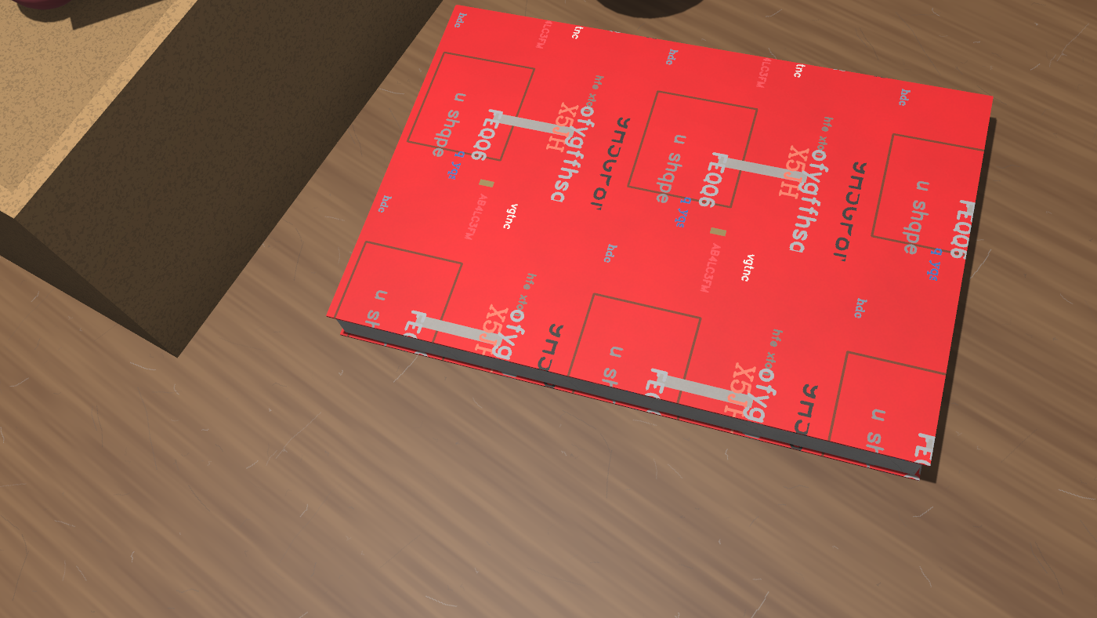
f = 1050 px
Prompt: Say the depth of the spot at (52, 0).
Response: I'd say 51.0 centimeters.

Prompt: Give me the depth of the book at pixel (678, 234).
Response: Estimated at 41.8 centimeters.

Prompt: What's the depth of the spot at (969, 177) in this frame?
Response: It's about 41.3 centimeters away.

